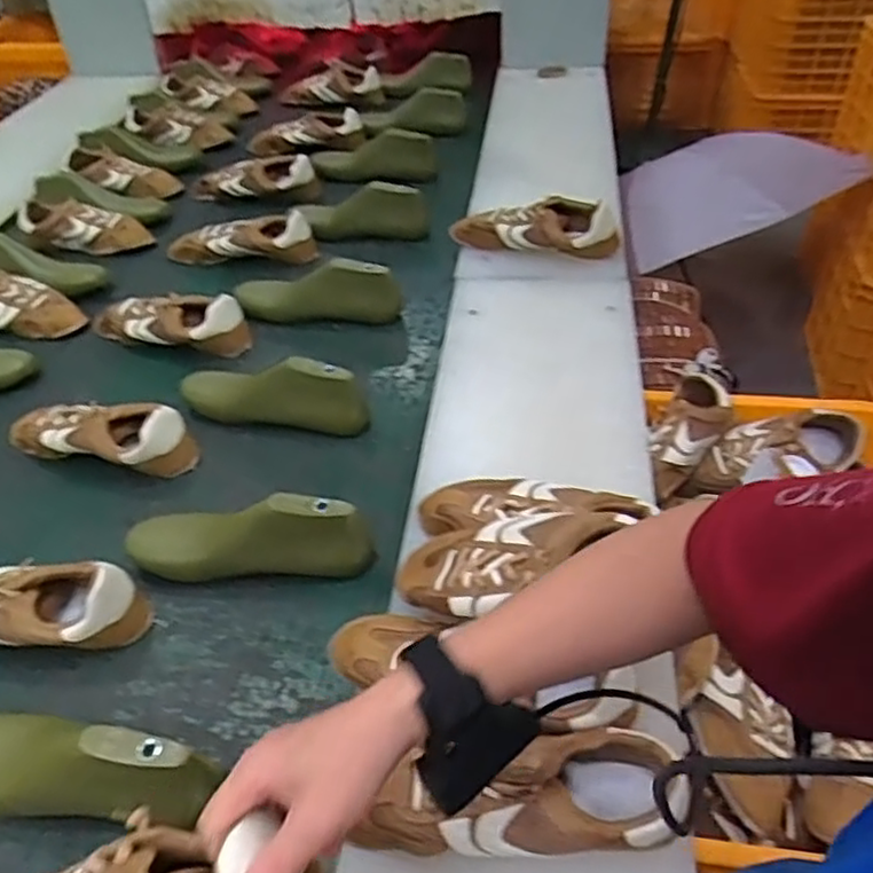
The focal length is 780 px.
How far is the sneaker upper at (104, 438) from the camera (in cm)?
92.5
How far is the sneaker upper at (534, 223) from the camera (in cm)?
115.9
